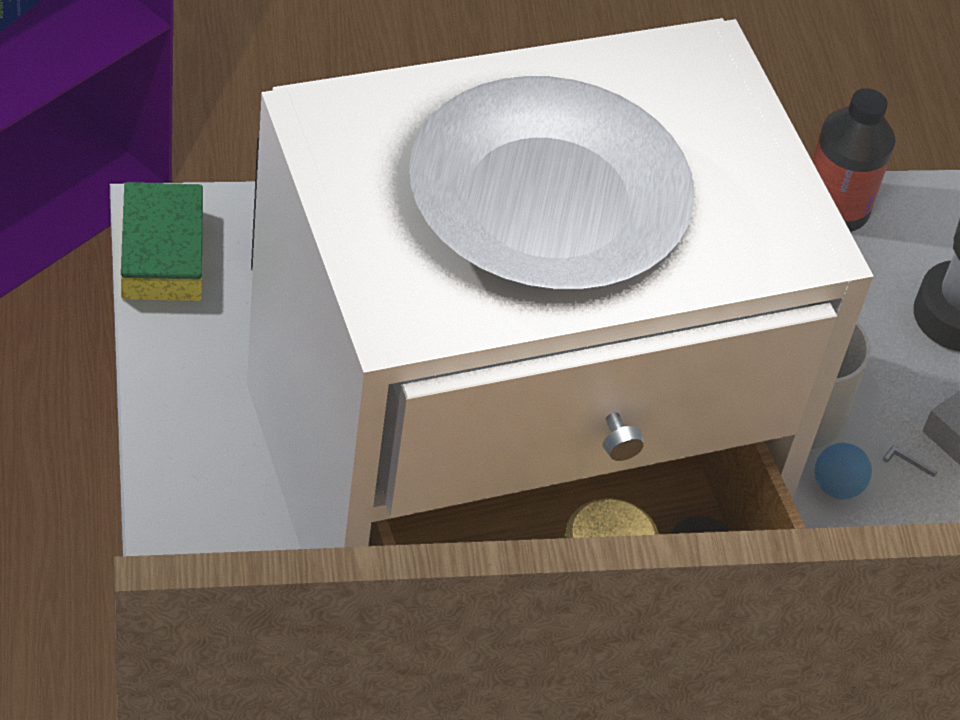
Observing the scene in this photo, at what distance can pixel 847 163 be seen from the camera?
2.003 meters

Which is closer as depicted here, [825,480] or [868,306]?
[825,480]

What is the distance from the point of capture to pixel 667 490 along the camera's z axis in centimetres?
185.3

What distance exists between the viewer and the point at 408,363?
1.513m

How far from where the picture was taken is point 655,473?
1.855 metres

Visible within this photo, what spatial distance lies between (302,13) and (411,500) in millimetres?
1962

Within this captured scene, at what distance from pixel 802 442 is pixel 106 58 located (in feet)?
4.799

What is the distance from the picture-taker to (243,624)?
47.18 inches

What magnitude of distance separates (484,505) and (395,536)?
2.82 inches

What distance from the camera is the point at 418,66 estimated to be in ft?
5.501

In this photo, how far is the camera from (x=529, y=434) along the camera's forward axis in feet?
5.241

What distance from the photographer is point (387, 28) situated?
3.473 meters

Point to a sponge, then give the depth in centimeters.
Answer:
(162,241), 193.7 centimeters

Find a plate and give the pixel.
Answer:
(552, 182)

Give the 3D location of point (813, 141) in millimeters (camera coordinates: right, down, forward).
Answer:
(474, -311, 3423)

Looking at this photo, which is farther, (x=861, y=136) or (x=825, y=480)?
(x=861, y=136)

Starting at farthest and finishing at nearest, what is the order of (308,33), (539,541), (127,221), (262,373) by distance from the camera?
(308,33), (127,221), (262,373), (539,541)

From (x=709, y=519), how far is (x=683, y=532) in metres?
0.024

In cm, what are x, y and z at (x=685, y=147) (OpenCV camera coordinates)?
(14.1, -14.6, 165.6)
